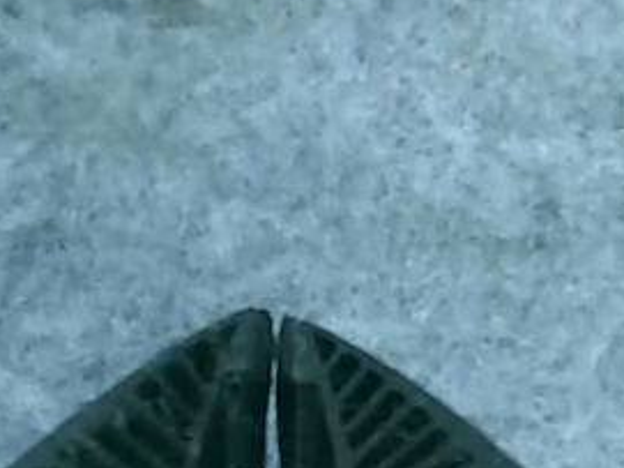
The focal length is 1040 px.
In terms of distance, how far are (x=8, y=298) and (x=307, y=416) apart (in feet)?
0.164

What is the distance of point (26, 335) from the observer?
139 mm

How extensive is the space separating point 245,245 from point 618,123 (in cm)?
5.2

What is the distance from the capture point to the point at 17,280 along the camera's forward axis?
0.140 meters

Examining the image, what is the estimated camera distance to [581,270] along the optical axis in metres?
0.136

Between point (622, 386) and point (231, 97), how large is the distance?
0.064 m

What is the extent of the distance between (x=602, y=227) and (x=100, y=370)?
0.225 feet

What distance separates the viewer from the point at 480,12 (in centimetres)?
13.9

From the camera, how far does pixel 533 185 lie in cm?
13.7

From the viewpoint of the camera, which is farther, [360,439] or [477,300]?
[477,300]

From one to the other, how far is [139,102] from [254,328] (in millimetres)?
38

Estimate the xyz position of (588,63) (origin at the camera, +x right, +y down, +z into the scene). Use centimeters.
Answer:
(3.7, -2.3, 13.8)

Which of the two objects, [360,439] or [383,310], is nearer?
[360,439]

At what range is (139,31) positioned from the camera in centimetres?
14.1

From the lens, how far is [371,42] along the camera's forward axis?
139 millimetres

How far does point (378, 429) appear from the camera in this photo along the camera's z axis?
0.344 feet

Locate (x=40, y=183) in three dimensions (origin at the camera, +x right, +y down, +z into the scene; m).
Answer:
(-0.036, -0.007, 0.141)

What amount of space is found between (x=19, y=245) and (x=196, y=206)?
24 mm

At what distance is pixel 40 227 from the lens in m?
0.140

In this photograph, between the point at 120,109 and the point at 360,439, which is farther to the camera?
the point at 120,109

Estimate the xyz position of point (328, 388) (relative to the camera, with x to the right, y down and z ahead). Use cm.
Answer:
(0.2, 1.6, 11.1)
